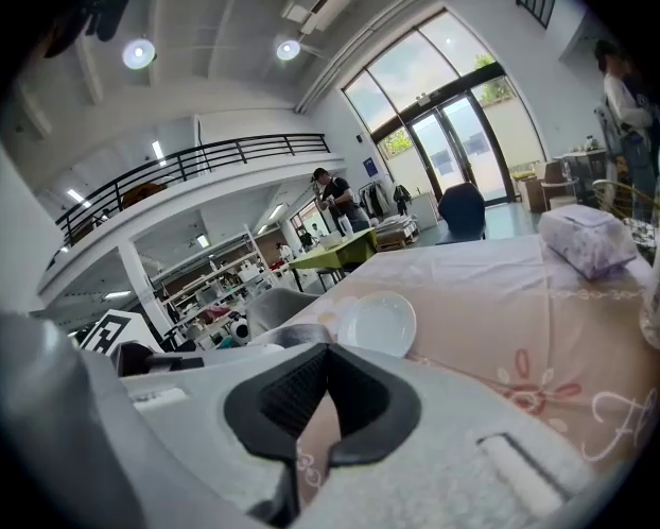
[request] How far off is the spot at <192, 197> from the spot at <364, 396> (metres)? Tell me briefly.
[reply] Around 3.41 meters.
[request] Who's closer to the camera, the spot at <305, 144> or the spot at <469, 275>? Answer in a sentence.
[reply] It's the spot at <469, 275>.
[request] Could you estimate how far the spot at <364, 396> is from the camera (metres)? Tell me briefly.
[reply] Close to 0.07 meters.
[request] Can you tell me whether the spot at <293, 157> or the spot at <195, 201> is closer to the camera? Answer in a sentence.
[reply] The nearer one is the spot at <195, 201>.
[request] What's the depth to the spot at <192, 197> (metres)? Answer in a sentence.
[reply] Its depth is about 2.15 meters.
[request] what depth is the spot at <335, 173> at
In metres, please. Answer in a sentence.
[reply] The camera is 4.45 meters from the spot at <335, 173>.
